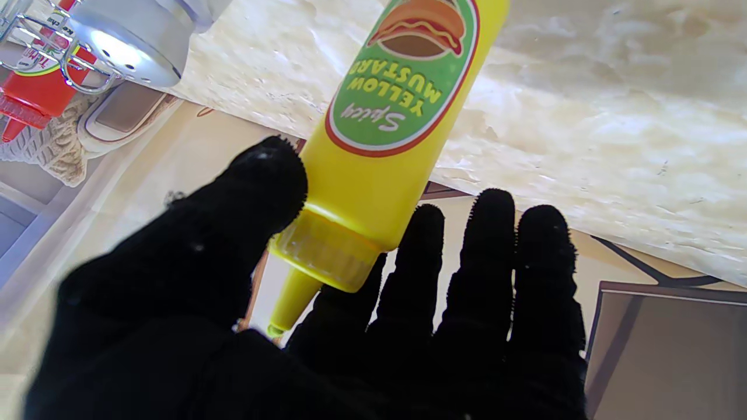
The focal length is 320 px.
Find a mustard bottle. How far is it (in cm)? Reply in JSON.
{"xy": [372, 150], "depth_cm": 10.6}
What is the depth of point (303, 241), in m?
0.100
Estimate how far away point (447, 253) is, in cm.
37.5
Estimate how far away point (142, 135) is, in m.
0.490
